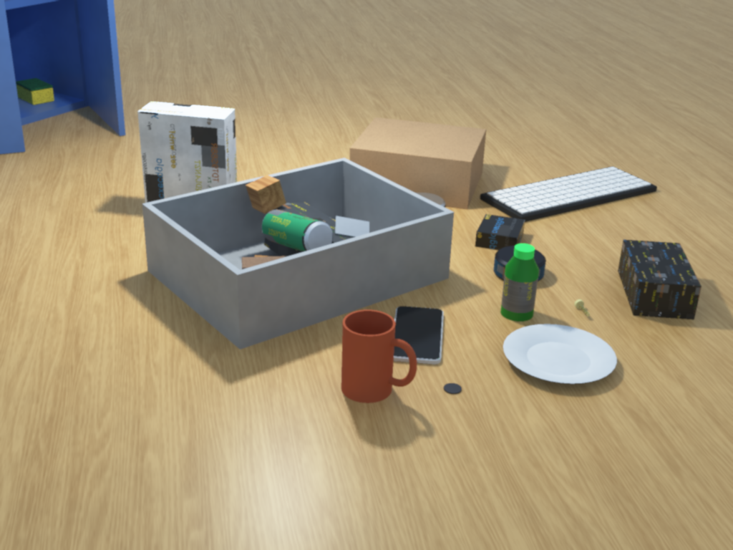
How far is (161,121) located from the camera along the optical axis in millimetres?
1665

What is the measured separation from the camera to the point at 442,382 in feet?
4.207

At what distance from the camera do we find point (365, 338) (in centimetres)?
118.9

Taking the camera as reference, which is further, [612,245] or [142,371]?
[612,245]

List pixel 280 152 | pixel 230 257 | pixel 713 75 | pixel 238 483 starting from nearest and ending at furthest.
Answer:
pixel 238 483 < pixel 230 257 < pixel 280 152 < pixel 713 75

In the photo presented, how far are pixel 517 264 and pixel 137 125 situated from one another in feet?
3.834

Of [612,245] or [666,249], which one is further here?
[612,245]

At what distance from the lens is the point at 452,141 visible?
1885mm

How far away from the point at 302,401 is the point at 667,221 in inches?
36.14

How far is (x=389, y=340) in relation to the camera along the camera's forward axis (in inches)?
47.46

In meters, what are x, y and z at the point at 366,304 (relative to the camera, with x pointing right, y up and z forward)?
(-0.001, -0.046, 1.466)

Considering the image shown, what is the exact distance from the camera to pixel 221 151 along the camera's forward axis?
1.670m

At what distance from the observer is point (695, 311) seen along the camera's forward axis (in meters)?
1.455

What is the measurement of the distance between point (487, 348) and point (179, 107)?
28.95 inches

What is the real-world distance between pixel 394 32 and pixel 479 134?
1372mm

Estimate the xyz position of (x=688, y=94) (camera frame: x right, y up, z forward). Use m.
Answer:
(0.896, 0.501, 2.610)

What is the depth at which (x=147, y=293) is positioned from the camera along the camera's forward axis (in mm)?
1483
